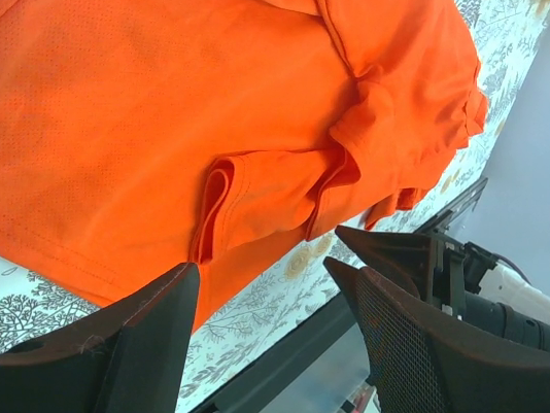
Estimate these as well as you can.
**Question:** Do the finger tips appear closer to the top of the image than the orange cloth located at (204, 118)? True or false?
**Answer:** false

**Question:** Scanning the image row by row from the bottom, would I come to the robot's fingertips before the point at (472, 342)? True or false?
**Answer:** false

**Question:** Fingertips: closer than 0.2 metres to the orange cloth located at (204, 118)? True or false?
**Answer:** true

